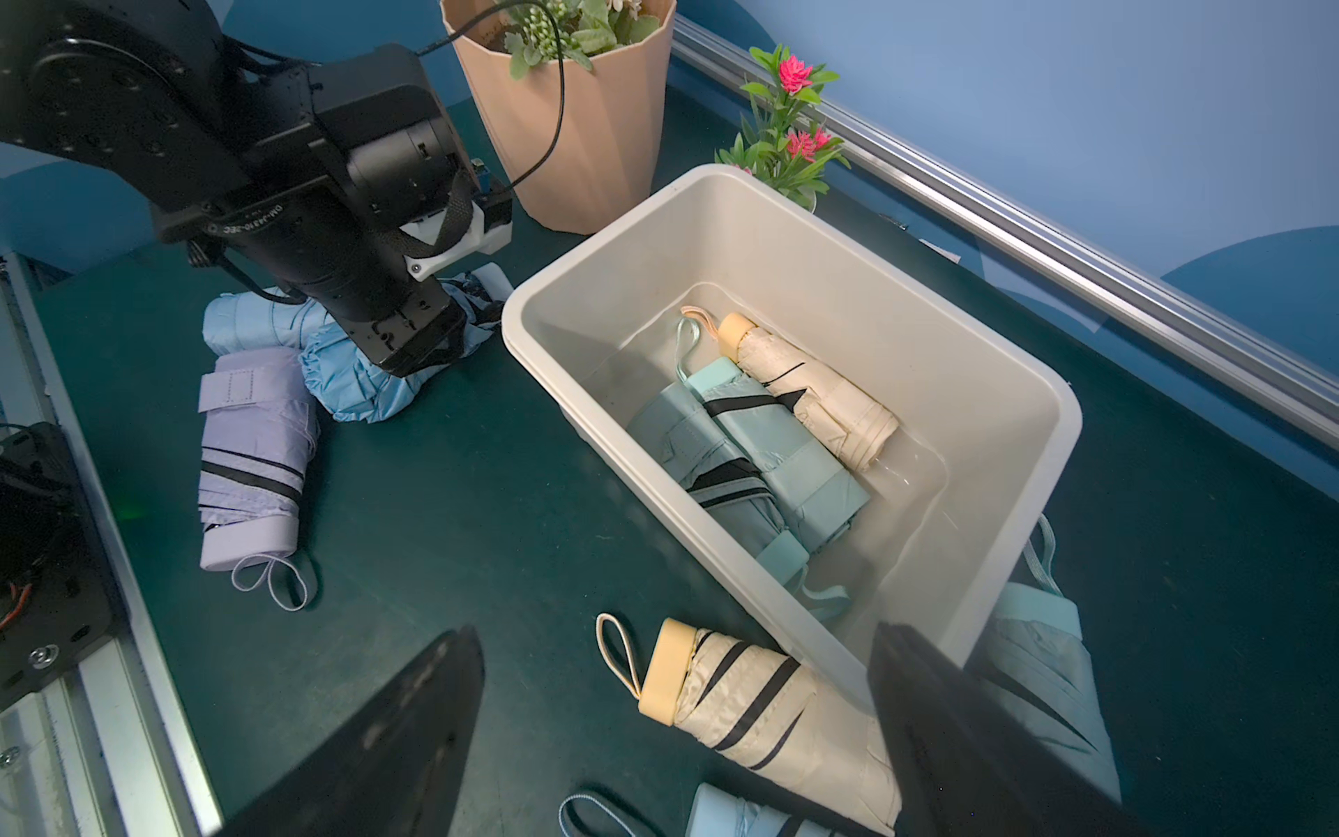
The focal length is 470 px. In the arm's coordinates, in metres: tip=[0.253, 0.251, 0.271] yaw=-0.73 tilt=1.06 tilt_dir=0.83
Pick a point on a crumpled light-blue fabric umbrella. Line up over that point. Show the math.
Crumpled light-blue fabric umbrella: at (356, 385)
Going straight down, the gripper lands at: (655, 718)
Gap right in the image: about -0.244 m
Gap up in the image: about 0.204 m
Image right, in the arm's axes = (cos(yaw), sin(yaw)) = (cos(-0.73), sin(-0.73)) = (0.745, -0.667)
Image up, in the arm's axes = (-sin(yaw), cos(yaw)) = (0.667, 0.745)
Move = gap right * image right + gap up * image up = -0.244 * (0.745, -0.667) + 0.204 * (0.667, 0.745) = (-0.046, 0.315) m
Goal = tip + move = (0.253, 0.251) + (-0.046, 0.315) = (0.207, 0.566) m
Distance to move = sqrt((-0.046)^2 + 0.315^2) = 0.318 m
Lined up before moving (within 0.02 m)? 0.318 >= 0.02, so no
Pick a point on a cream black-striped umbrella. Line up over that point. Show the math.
Cream black-striped umbrella: at (768, 709)
Going straight down, the gripper lands at: (655, 718)
Gap right in the image: about 0.069 m
Gap up in the image: about 0.005 m
Image right, in the arm's axes = (cos(yaw), sin(yaw)) = (cos(-0.73), sin(-0.73)) = (0.745, -0.667)
Image up, in the arm's axes = (-sin(yaw), cos(yaw)) = (0.667, 0.745)
Move = gap right * image right + gap up * image up = 0.069 * (0.745, -0.667) + 0.005 * (0.667, 0.745) = (0.055, -0.042) m
Goal = tip + move = (0.253, 0.251) + (0.055, -0.042) = (0.308, 0.209) m
Distance to move = sqrt(0.055^2 + (-0.042)^2) = 0.069 m
Lined up before moving (within 0.02 m)? 0.069 >= 0.02, so no
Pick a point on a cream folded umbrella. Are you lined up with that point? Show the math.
Cream folded umbrella: at (811, 392)
Going straight down, the gripper lands at: (655, 718)
Gap right in the image: about 0.118 m
Gap up in the image: about 0.208 m
Image right, in the arm's axes = (cos(yaw), sin(yaw)) = (cos(-0.73), sin(-0.73)) = (0.745, -0.667)
Image up, in the arm's axes = (-sin(yaw), cos(yaw)) = (0.667, 0.745)
Move = gap right * image right + gap up * image up = 0.118 * (0.745, -0.667) + 0.208 * (0.667, 0.745) = (0.227, 0.076) m
Goal = tip + move = (0.253, 0.251) + (0.227, 0.076) = (0.480, 0.327) m
Distance to move = sqrt(0.227^2 + 0.076^2) = 0.239 m
Lined up (within 0.02 m)? 0.239 >= 0.02, so no
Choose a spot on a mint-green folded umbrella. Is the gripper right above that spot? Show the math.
Mint-green folded umbrella: at (768, 449)
Going straight down, the gripper lands at: (655, 718)
Gap right in the image: about 0.082 m
Gap up in the image: about 0.165 m
Image right, in the arm's axes = (cos(yaw), sin(yaw)) = (cos(-0.73), sin(-0.73)) = (0.745, -0.667)
Image up, in the arm's axes = (-sin(yaw), cos(yaw)) = (0.667, 0.745)
Move = gap right * image right + gap up * image up = 0.082 * (0.745, -0.667) + 0.165 * (0.667, 0.745) = (0.171, 0.068) m
Goal = tip + move = (0.253, 0.251) + (0.171, 0.068) = (0.424, 0.319) m
Distance to move = sqrt(0.171^2 + 0.068^2) = 0.184 m
Lined up (within 0.02 m)? 0.184 >= 0.02, so no
